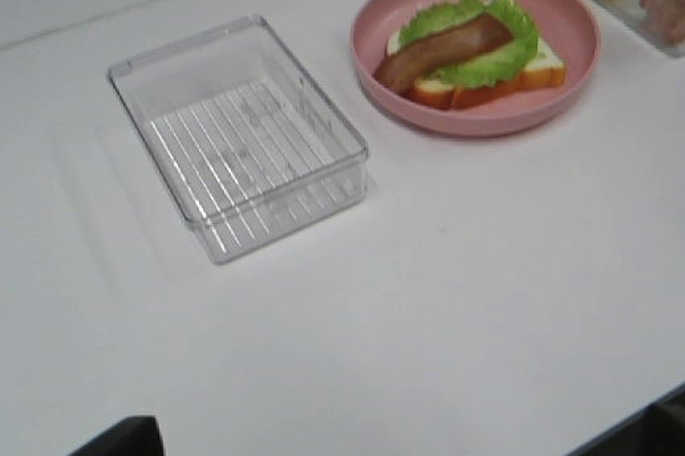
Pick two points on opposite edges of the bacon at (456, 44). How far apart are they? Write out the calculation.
Real size ≈ 11.5 cm
Opposite edges: (379, 81), (501, 23)
Apparent size = √((501 − 379)² + (81 − 23)²) = 135 px
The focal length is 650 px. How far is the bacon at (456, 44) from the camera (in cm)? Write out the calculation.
Distance from the camera = focal length × real size ÷ apparent size = 650 × 11.5 ÷ 135 = 55.4 cm
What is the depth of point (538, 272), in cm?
44.0
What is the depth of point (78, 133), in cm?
53.6
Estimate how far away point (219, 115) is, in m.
0.545
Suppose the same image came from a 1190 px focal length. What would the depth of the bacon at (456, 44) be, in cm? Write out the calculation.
Distance from the camera = focal length × real size ÷ apparent size = 1190 × 11.5 ÷ 135 = 101.4 cm
